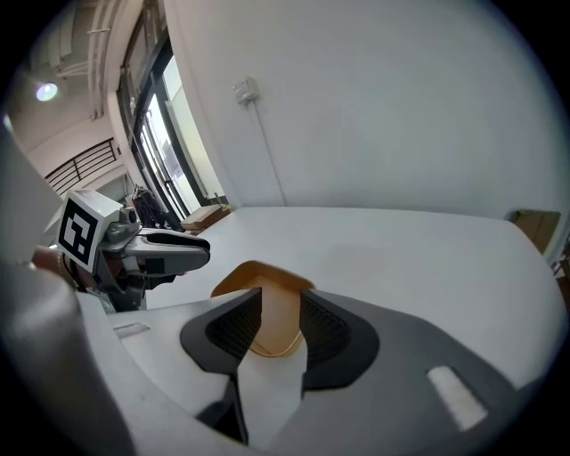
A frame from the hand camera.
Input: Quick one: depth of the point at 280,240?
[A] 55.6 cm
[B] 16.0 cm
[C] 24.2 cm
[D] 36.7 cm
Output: D
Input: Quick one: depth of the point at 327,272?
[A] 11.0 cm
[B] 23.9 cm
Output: B
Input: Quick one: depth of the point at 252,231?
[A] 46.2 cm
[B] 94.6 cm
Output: A
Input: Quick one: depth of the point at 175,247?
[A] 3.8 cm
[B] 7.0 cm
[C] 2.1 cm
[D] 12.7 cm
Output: D
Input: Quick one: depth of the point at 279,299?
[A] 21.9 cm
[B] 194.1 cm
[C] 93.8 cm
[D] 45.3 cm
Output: A
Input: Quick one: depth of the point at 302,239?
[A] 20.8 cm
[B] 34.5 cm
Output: B
